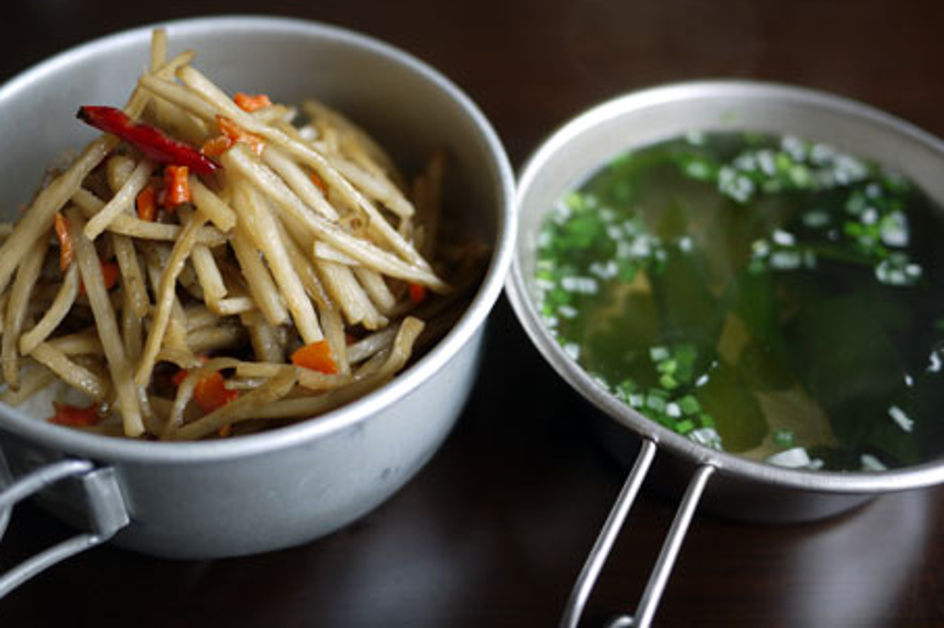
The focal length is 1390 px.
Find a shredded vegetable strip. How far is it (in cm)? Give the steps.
Location: (107, 331)
Edges: (73, 211), (138, 435)
Apparent size = sqrt((138 - 73)^2 + (435 - 211)^2) = 233 px
Actual size: about 4.6 cm
Depth = focal length * actual size / apparent size = 1390 * 4.6 / 233 = 27.4 cm
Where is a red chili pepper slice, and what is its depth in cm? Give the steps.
Location: (146, 138)
Edges: (80, 109), (215, 169)
Apparent size = sqrt((215 - 80)^2 + (169 - 109)^2) = 148 px
Actual size: about 2.9 cm
Depth = focal length * actual size / apparent size = 1390 * 2.9 / 148 = 27.2 cm
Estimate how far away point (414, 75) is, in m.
0.318
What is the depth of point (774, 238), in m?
0.342
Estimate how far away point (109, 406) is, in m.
0.275
